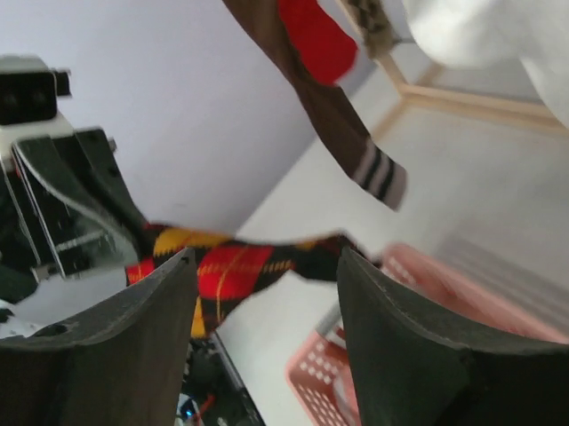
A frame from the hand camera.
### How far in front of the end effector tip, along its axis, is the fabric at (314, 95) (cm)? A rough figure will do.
About 21 cm

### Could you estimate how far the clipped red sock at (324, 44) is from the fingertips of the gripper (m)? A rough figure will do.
About 0.38 m

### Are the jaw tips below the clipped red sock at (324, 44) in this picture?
Yes

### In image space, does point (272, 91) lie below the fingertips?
No

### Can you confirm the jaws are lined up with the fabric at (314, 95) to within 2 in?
No

